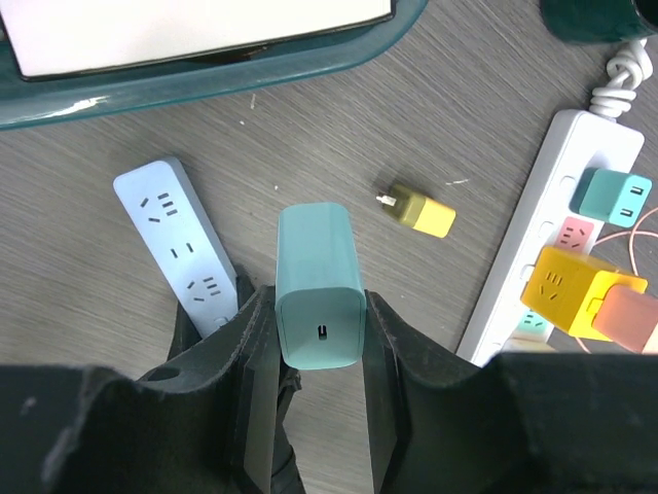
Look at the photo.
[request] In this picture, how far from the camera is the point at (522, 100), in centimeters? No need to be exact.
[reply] approx. 35cm
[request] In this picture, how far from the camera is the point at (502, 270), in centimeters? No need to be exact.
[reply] approx. 38cm
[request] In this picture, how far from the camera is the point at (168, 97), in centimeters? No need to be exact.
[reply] approx. 21cm
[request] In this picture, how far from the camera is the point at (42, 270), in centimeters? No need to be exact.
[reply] approx. 31cm
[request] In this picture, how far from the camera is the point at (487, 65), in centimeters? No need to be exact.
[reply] approx. 33cm
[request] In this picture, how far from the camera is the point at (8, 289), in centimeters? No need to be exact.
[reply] approx. 31cm
